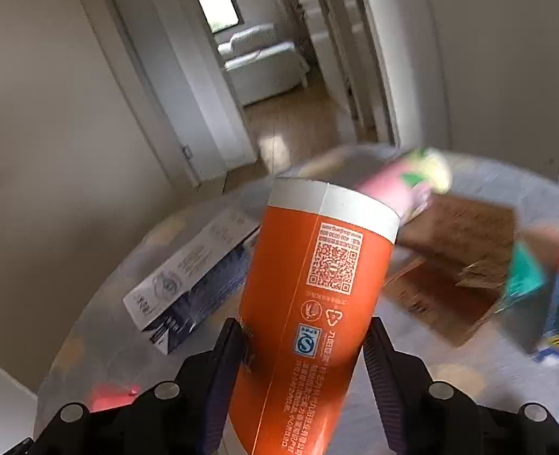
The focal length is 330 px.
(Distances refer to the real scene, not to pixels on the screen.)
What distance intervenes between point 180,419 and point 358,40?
1.146 metres

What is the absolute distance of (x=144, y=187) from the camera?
0.918 m

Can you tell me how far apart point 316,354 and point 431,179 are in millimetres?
195

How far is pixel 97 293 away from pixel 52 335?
0.980 ft

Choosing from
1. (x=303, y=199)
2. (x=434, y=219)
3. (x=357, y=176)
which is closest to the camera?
(x=303, y=199)

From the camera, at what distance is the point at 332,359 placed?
96 millimetres

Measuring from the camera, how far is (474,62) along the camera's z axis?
2.090 ft

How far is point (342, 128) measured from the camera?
2.337 m

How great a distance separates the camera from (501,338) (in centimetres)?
16.6

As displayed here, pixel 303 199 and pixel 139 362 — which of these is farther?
pixel 139 362

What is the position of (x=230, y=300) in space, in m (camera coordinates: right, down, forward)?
(-0.042, 0.060, 0.269)

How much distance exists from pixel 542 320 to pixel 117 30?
135.5 cm

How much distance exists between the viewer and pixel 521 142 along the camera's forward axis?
551 millimetres

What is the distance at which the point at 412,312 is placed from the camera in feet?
0.677

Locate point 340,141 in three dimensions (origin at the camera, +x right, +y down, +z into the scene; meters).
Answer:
(0.411, -0.594, 2.184)

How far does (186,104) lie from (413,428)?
2259mm

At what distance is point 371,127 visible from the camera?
2.187 metres

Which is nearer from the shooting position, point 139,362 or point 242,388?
point 242,388

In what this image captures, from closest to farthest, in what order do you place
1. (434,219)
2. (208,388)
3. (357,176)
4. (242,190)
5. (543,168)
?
(208,388) → (434,219) → (357,176) → (242,190) → (543,168)

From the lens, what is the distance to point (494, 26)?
0.481 m

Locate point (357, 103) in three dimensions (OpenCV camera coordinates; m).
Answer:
(0.531, -0.875, 2.160)

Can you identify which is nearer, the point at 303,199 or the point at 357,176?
the point at 303,199

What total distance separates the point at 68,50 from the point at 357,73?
1.760 m
